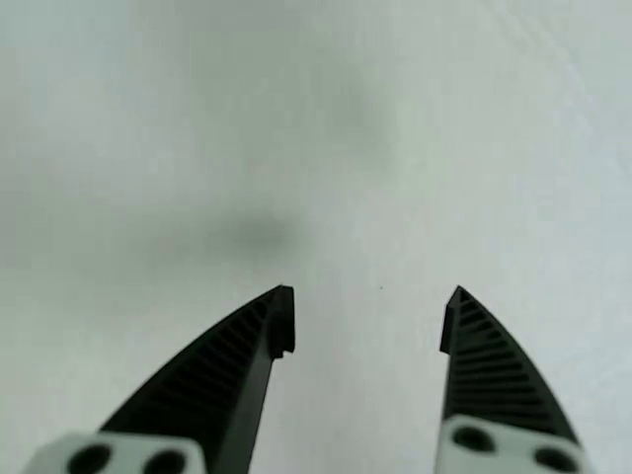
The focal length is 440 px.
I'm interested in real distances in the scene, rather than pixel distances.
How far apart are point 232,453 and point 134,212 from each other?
131 millimetres

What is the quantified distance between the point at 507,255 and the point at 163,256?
140mm

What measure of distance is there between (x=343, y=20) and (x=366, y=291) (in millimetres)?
109

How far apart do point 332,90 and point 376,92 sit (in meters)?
0.02

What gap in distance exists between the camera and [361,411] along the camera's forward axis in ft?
0.61

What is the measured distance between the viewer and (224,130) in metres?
0.18

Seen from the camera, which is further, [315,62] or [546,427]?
[315,62]

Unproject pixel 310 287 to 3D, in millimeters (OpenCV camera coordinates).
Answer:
(-2, 20, 184)

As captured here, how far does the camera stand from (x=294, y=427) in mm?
188

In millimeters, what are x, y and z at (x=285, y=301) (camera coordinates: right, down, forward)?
(-9, 18, 128)

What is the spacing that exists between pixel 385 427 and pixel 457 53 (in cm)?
15.2

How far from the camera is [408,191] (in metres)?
0.18

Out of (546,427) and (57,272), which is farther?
(57,272)

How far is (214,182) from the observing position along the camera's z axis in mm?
185

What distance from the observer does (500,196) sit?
17.6 cm

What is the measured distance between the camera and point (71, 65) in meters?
0.19

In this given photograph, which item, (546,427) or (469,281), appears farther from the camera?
(469,281)

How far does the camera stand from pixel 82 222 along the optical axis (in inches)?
7.48

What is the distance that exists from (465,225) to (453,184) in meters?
0.02

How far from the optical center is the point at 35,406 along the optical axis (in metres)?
0.20

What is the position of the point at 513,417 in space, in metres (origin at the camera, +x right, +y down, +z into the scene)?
(0.036, 0.032, 0.081)
